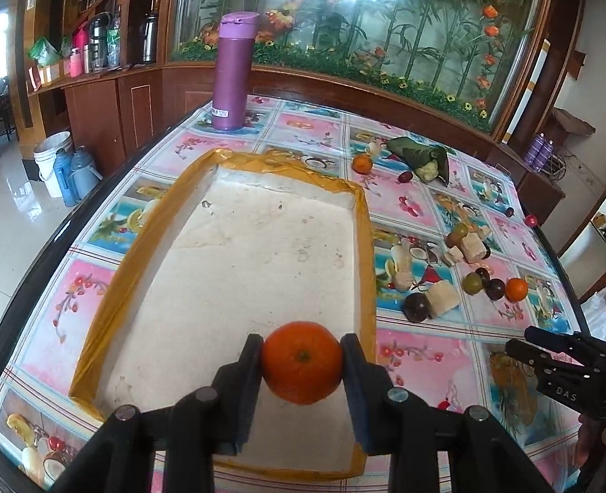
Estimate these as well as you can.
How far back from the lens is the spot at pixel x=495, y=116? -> The camera is 111.8 cm from the spot at pixel x=495, y=116.
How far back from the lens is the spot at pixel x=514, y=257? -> The camera is 37.3 cm from the spot at pixel x=514, y=257.
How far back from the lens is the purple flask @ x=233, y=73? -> The camera is 38.7 cm from the purple flask @ x=233, y=73.
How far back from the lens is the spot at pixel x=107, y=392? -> The camera is 14.1 cm from the spot at pixel x=107, y=392.
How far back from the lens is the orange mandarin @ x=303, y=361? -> The camera is 9.7 cm from the orange mandarin @ x=303, y=361.
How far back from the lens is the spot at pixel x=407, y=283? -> The camera is 26.2 cm from the spot at pixel x=407, y=283.
